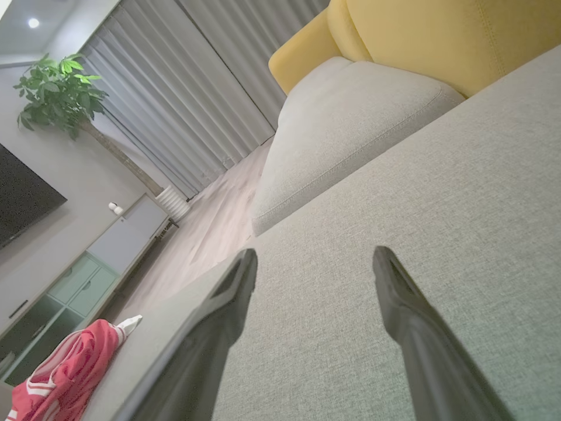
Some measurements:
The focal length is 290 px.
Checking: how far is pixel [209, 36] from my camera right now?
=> Approximately 348.7 centimetres.
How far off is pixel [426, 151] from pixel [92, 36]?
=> Approximately 438.2 centimetres.
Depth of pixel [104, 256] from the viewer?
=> Approximately 243.3 centimetres.
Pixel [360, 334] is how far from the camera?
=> Approximately 19.7 centimetres.
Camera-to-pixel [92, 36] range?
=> Approximately 355.1 centimetres.
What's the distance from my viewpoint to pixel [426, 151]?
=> Approximately 32.7 centimetres.
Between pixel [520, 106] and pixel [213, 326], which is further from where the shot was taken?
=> Pixel [520, 106].
